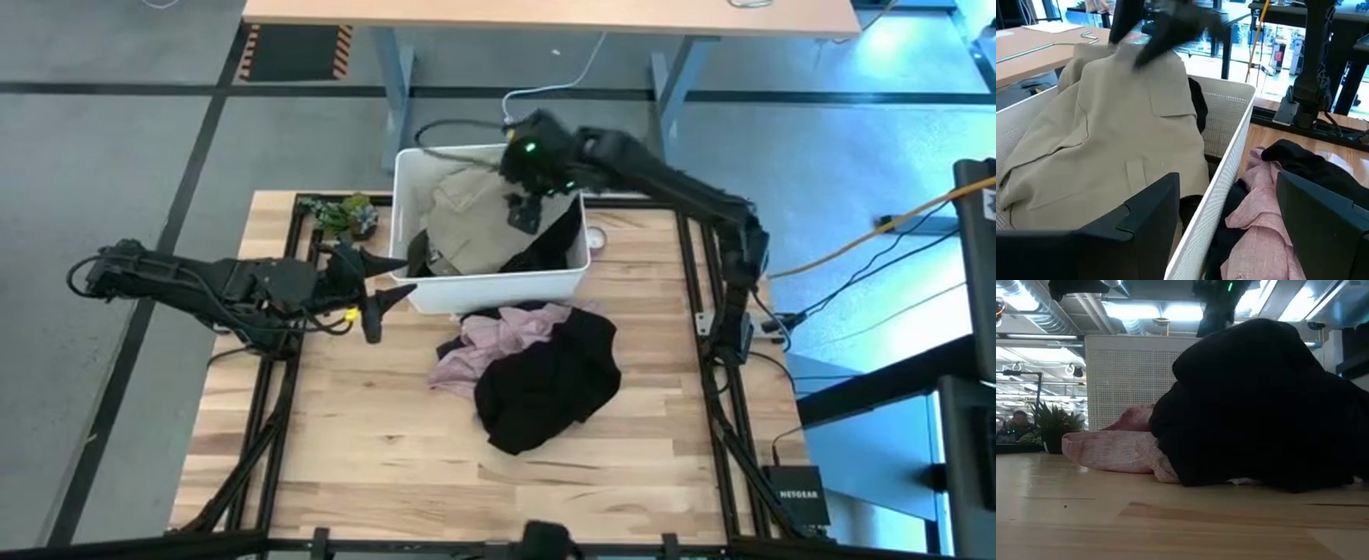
From the lens, the beige garment at (1129,60) is about 310 millimetres away.
Measured point to point, the spot at pixel (1144,90) and the beige garment at (1129,60) are 40 millimetres apart.
From the look of it, the spot at pixel (1008,126) is 342 millimetres from the camera.
The camera's distance to the spot at pixel (1327,248) comes out to 66 millimetres.
The camera's distance to the spot at pixel (1144,90) comes out to 312 millimetres.
The photo places the spot at pixel (1128,27) at a depth of 319 millimetres.
Along the camera's viewing axis, the spot at pixel (1276,242) is 316 millimetres out.
For the spot at pixel (1147,153) versus the spot at pixel (1078,34), closer to the camera is the spot at pixel (1147,153).
